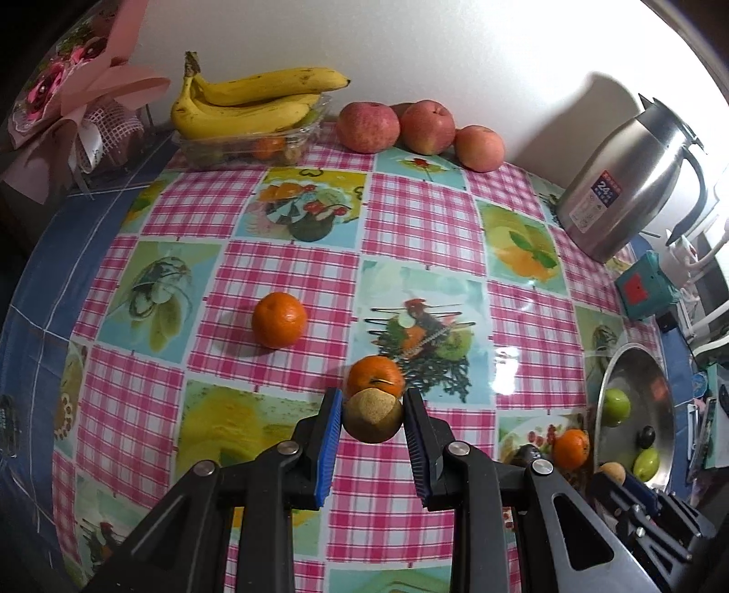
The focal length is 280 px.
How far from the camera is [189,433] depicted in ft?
0.540

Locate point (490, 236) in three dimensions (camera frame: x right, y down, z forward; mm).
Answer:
(133, -93, 277)

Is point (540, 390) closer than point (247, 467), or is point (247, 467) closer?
point (247, 467)

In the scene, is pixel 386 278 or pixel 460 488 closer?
pixel 460 488

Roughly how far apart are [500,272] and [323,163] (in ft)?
0.773

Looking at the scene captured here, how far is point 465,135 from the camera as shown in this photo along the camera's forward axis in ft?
0.977

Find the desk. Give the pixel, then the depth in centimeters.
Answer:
(423,228), 26.6 centimeters

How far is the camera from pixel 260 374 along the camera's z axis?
7.54 inches

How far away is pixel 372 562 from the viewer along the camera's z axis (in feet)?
0.477

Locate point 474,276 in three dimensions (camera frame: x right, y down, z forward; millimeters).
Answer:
(101, -43, 254)

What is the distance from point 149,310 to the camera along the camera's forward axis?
194 mm

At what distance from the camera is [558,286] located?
0.269 m

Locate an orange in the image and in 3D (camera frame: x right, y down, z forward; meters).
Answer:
[376, 375], at (0.004, 0.034, 0.175)

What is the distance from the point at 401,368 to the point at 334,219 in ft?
0.496

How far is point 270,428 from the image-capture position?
0.583 feet

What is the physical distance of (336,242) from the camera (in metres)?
0.245

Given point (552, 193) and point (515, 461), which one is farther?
point (552, 193)

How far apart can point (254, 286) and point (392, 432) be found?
0.167 meters

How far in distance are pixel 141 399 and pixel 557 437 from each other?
0.362 meters
